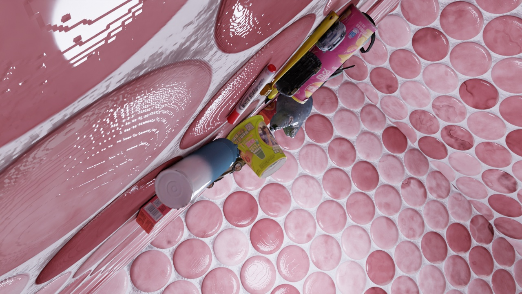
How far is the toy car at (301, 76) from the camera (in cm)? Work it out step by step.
Edge pixels: (280, 93), (317, 57)
Real span parallel to the image plane ≈ 10.1 cm
Span in the image = √((317 − 280)² + (93 − 57)²) = 52 px
Focal length ≈ 370 px
Distance from the camera = focal length × real span ÷ span in the image = 370 × 10.1 ÷ 52 = 71.9 cm
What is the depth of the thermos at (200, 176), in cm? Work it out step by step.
Edge pixels: (158, 198), (238, 148)
Real span parallel to the image plane ≈ 16.5 cm
Span in the image = √((238 − 158)² + (198 − 148)²) = 94 px
Distance from the camera = focal length × real span ÷ span in the image = 370 × 16.5 ÷ 94 = 64.9 cm
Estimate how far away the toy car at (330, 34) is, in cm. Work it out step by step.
Edge pixels: (344, 25), (321, 50)
Real span parallel to the image plane ≈ 6.1 cm
Span in the image = √((344 − 321)² + (50 − 25)²) = 34 px
Distance from the camera = focal length × real span ÷ span in the image = 370 × 6.1 ÷ 34 = 66.4 cm
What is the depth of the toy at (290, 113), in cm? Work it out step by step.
Edge pixels: (270, 129), (311, 97)
Real span parallel to the image plane ≈ 14.4 cm
Span in the image = √((311 − 270)² + (129 − 97)²) = 52 px
Distance from the camera = focal length × real span ÷ span in the image = 370 × 14.4 ÷ 52 = 102.5 cm
